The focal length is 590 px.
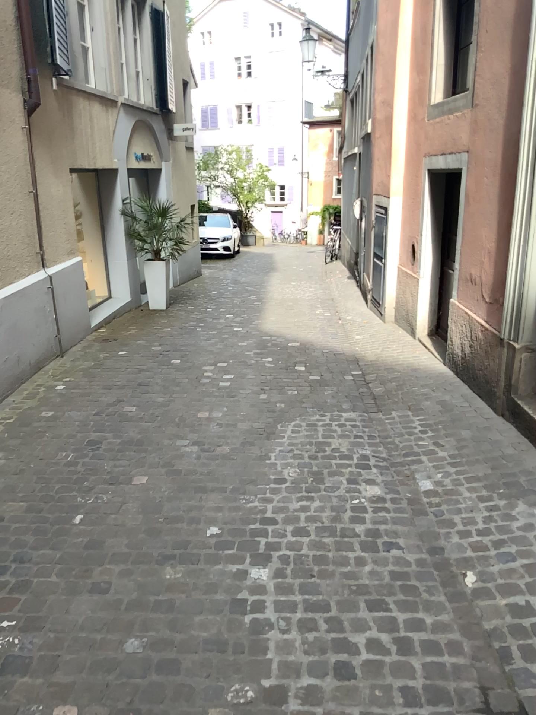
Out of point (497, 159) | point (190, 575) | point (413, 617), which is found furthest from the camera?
point (497, 159)

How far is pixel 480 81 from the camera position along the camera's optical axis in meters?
3.89

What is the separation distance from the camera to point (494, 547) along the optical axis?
261 cm

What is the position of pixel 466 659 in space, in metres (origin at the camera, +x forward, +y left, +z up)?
(2.01, -0.68, -1.05)

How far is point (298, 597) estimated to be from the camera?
2.32m

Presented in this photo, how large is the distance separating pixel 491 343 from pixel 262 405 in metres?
1.68

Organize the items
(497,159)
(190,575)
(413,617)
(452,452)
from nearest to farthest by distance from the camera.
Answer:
(413,617), (190,575), (452,452), (497,159)

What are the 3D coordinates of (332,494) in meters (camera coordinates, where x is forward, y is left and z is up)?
(3.13, -0.35, -0.76)

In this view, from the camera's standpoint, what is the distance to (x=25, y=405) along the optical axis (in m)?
4.39

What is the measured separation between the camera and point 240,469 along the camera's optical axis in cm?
342

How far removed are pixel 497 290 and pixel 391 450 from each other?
1.28 meters

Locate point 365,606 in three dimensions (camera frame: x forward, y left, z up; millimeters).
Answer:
(2273, -380, -984)

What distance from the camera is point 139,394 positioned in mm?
4680

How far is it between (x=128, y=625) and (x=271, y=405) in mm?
2431

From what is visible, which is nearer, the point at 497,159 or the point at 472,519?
the point at 472,519

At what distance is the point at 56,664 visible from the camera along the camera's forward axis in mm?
1990

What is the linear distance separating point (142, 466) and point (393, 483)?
1.43 metres

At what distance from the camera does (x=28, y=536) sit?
273cm

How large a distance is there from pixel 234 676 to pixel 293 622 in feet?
1.07

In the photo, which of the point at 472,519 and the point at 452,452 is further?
the point at 452,452

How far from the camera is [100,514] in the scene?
115 inches

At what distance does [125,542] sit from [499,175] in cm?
315

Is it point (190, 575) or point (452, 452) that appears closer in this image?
point (190, 575)
